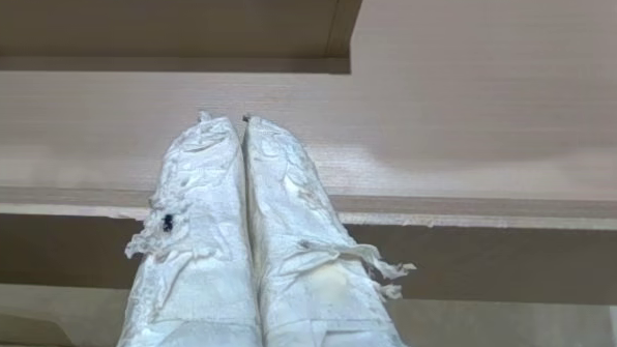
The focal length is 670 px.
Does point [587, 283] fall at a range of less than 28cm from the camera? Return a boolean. False
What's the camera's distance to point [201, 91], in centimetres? 56.0
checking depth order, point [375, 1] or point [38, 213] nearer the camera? point [38, 213]
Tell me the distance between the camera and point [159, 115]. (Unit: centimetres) 55.0
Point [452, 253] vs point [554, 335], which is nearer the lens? point [452, 253]
